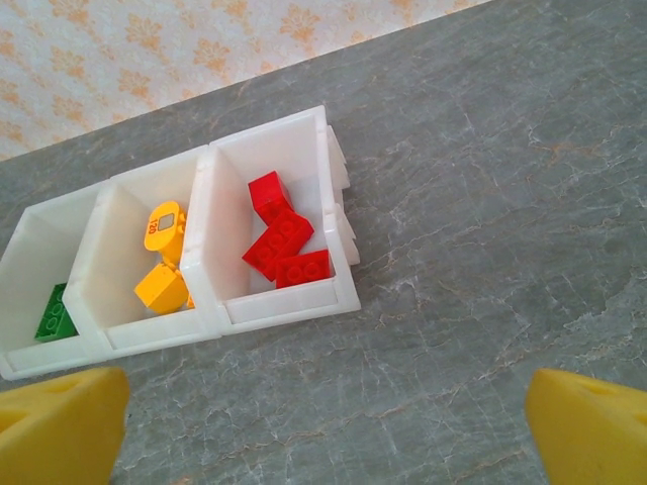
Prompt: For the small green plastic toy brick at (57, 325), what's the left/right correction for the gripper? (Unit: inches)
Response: left: 11.0 in

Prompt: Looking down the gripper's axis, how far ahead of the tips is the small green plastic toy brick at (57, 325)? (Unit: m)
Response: 0.257 m

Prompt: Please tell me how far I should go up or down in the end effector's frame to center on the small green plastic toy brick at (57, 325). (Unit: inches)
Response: down: 7.3 in

